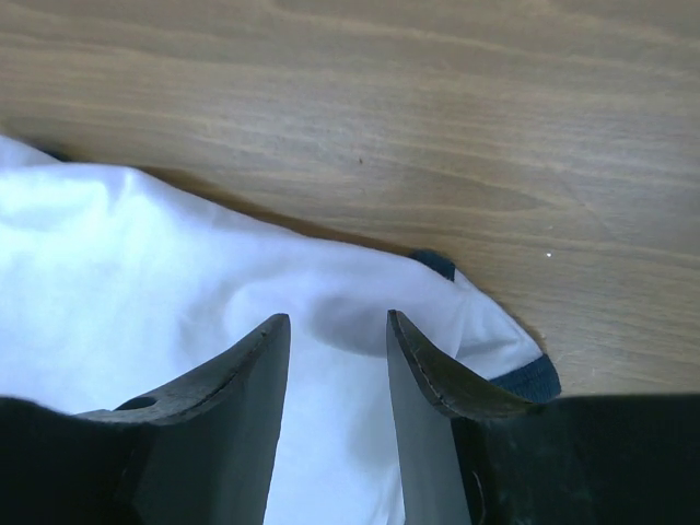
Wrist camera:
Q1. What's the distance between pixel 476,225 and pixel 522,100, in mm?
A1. about 50 millimeters

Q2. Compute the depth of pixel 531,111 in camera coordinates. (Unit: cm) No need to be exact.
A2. about 16 centimeters

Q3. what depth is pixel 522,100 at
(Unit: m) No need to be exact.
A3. about 0.16 meters

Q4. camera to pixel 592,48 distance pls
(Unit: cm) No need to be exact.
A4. about 15 centimeters

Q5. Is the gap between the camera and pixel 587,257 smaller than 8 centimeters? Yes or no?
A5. no

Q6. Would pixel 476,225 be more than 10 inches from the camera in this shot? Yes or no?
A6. no

